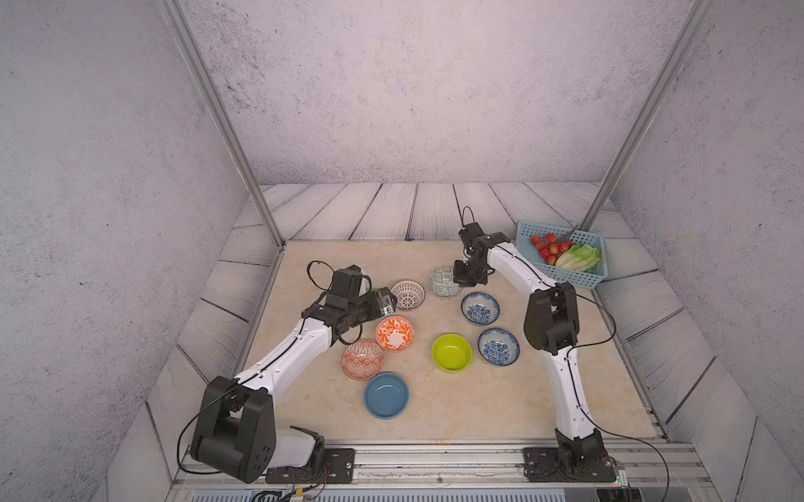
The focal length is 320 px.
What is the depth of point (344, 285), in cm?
66.2
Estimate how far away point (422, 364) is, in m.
0.916
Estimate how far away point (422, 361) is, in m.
0.925
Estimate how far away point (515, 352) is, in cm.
89.5
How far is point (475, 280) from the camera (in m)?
0.928
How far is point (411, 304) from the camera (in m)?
1.035
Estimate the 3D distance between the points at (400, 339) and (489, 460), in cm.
38.1
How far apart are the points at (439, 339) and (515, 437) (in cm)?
30.5
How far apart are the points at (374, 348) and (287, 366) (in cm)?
43.0
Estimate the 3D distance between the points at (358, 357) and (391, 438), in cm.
23.0
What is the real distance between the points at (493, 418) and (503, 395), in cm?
6.8
